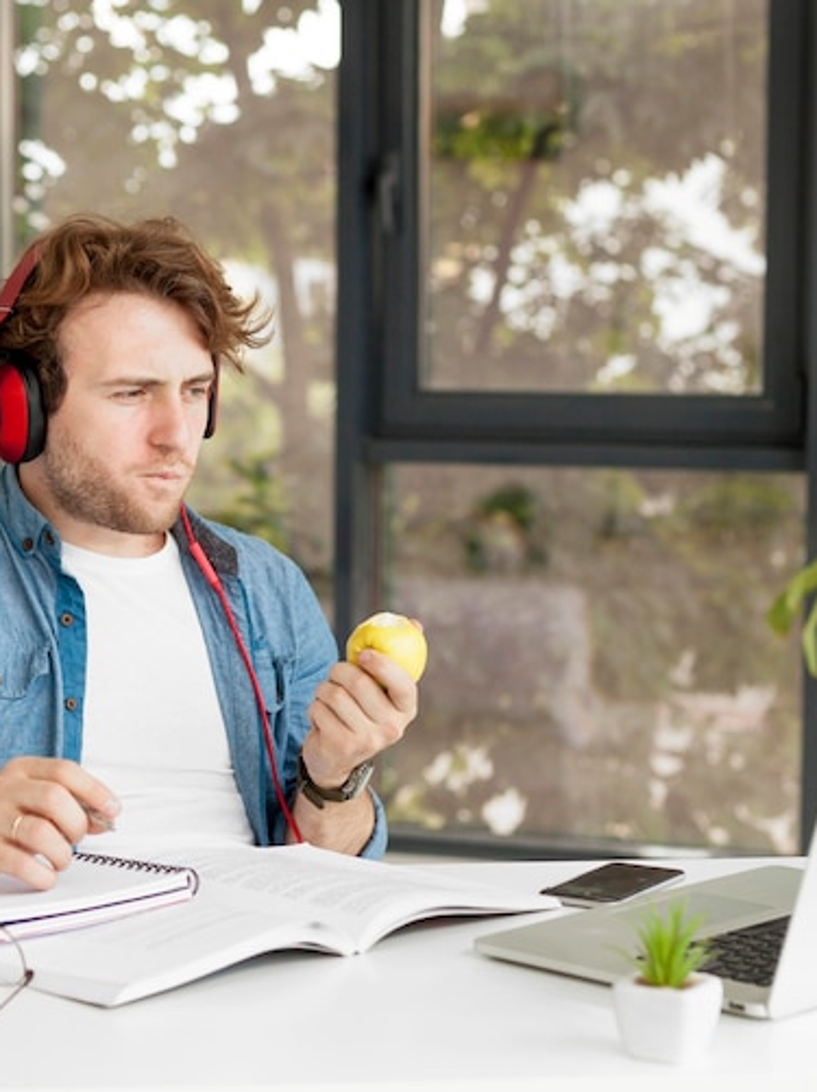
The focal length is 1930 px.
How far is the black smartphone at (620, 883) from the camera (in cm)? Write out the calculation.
Edges: (541, 893), (682, 872)
True size across the view: about 12.1 cm
Size in pixels = sqrt((682 - 541)^2 + (893 - 872)^2) = 143 px
Distance = focal length * true size / size in pixels = 1930 * 12.1 / 143 = 163.3 cm
